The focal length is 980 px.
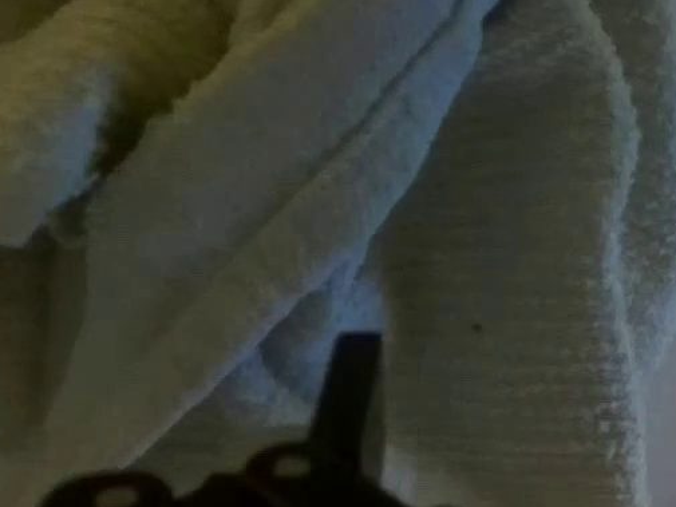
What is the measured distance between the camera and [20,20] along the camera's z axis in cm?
21.3

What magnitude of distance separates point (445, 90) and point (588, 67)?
1.29 inches

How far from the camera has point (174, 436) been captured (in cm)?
22.6

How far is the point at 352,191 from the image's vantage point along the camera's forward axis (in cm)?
18.8

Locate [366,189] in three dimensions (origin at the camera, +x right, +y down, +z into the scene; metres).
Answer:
(0.006, -0.012, 0.188)

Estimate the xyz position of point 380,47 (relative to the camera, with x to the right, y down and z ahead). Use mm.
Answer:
(8, -38, 180)

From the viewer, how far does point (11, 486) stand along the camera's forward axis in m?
0.23

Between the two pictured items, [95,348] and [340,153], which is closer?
[340,153]

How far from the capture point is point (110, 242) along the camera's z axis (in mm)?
204

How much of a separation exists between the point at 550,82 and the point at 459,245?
42mm

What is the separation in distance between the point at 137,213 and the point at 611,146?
0.10m

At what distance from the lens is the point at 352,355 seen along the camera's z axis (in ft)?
0.48

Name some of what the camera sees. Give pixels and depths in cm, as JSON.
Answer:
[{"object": "towel", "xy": [299, 129], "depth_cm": 18.6}]

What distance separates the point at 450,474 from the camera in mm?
236

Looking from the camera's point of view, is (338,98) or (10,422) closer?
(338,98)

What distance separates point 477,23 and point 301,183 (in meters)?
0.05

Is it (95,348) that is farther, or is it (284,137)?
(95,348)

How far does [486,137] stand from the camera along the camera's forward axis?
0.21 meters
